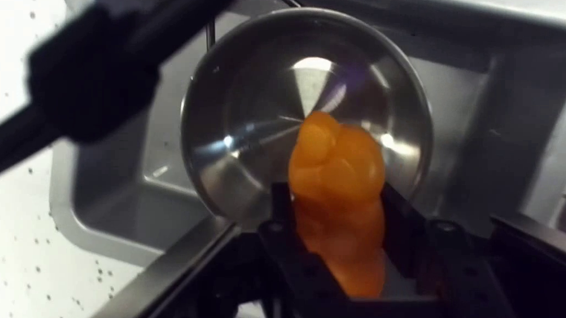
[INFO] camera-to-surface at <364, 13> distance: 21.7 cm
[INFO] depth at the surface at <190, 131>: 21.1 cm
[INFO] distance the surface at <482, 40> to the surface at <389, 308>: 16.8 cm
